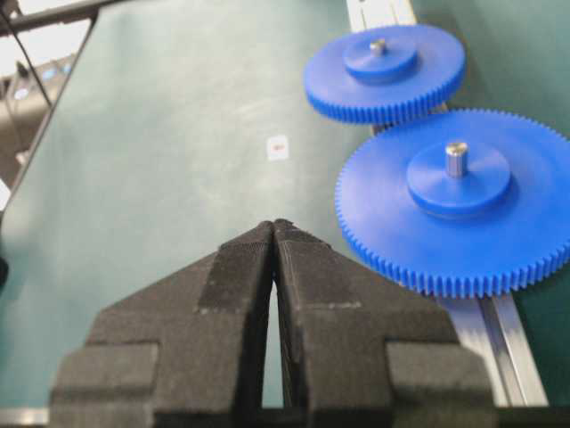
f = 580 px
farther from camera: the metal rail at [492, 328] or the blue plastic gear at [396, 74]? The blue plastic gear.
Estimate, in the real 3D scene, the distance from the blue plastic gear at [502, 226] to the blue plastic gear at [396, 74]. 158 millimeters.
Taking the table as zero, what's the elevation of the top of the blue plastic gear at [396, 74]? 75 millimeters.
